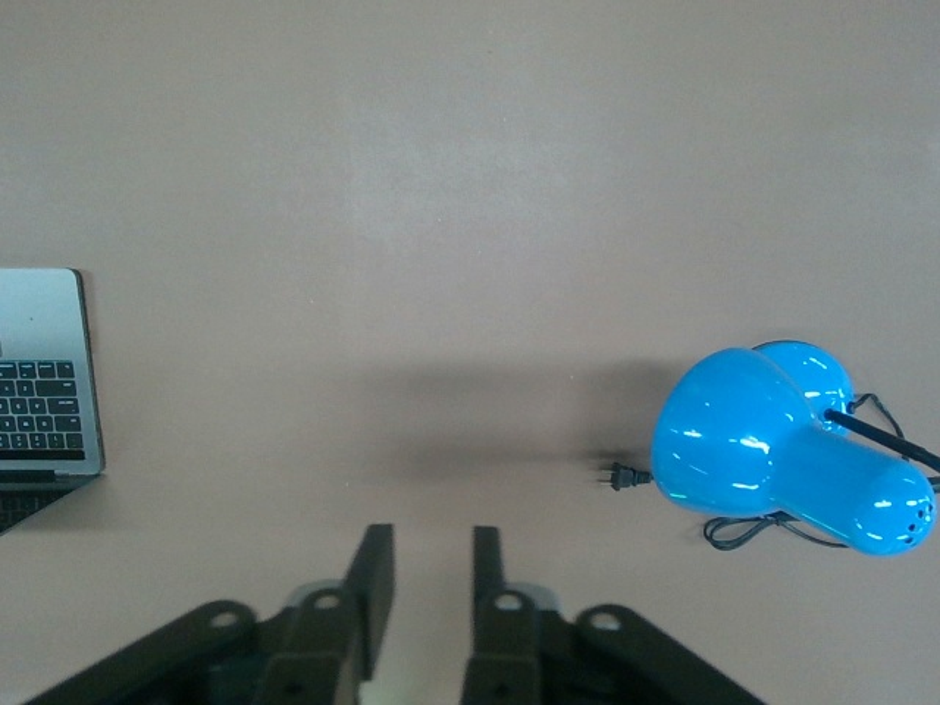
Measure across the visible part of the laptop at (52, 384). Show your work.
Actual span ≈ 22.3 cm
Edge pixels: (52, 269), (52, 501)
Apparent span = 501 − 269 = 232 px
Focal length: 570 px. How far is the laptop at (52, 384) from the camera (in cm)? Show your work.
Depth = focal length × actual span / apparent span = 570 × 22.3 / 232 = 54.8 cm
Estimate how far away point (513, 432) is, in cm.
57.7
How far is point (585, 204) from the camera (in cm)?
53.9
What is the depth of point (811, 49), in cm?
51.4
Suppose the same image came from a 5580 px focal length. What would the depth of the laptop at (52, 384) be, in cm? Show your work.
Depth = focal length × actual span / apparent span = 5580 × 22.3 / 232 = 536.4 cm
